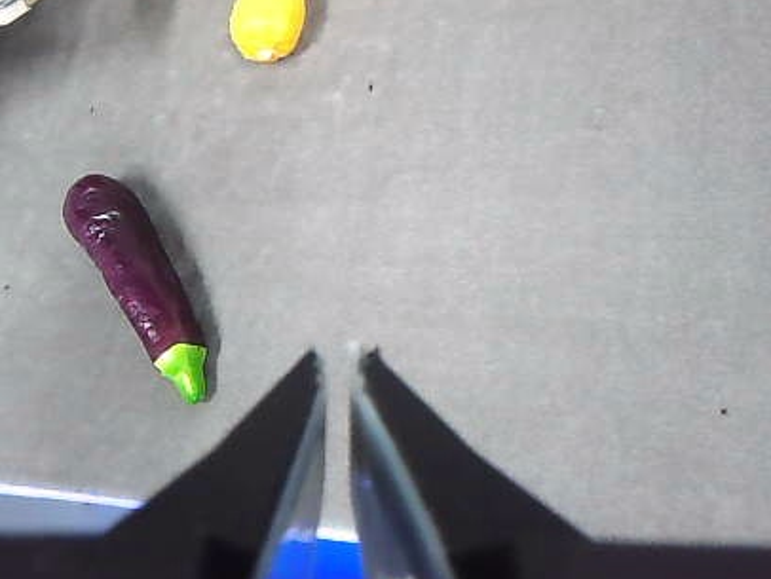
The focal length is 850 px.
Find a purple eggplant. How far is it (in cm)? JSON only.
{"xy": [107, 217], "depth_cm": 51.6}
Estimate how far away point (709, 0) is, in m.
0.47
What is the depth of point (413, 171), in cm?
49.4
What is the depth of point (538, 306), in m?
0.43
